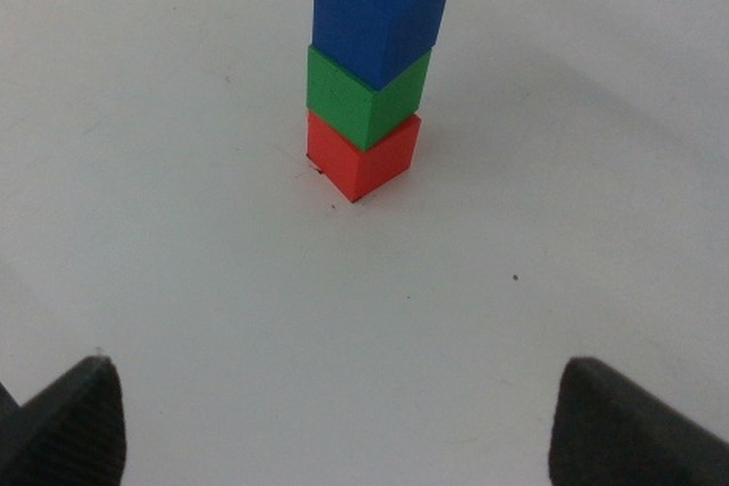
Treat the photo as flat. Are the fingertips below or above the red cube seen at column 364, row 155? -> Below
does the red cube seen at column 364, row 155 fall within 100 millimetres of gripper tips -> No
